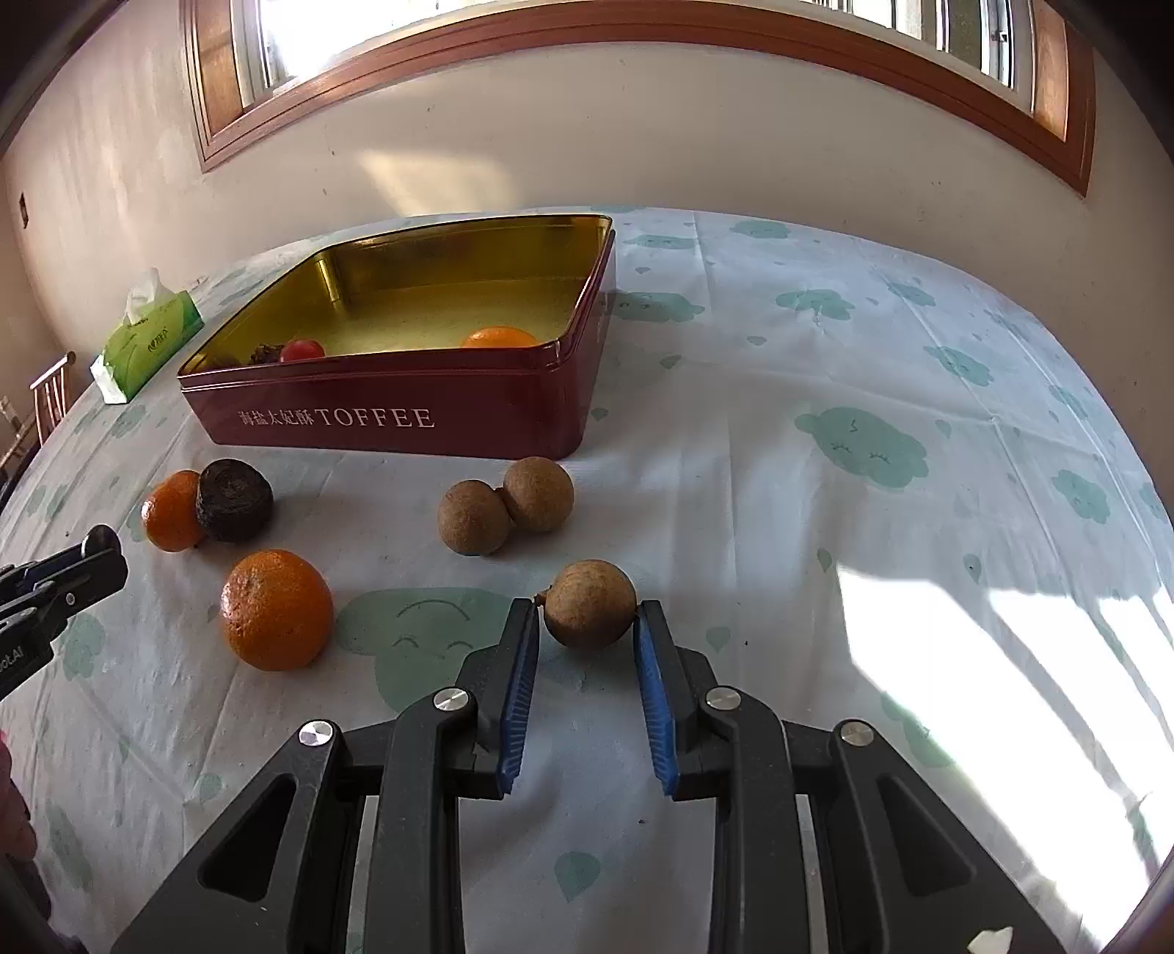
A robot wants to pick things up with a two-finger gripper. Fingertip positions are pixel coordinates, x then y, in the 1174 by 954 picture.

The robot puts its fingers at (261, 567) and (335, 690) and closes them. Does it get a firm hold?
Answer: Yes

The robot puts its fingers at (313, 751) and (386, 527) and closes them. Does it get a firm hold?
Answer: No

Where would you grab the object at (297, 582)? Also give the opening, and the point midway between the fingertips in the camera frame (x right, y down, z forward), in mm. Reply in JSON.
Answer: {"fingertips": [[244, 696], [338, 553]], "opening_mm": 64, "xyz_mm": [-100, 43, 126]}

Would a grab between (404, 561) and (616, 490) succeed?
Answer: Yes

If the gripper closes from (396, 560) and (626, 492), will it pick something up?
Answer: Yes

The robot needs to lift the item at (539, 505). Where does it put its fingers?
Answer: [[396, 526], [632, 503]]

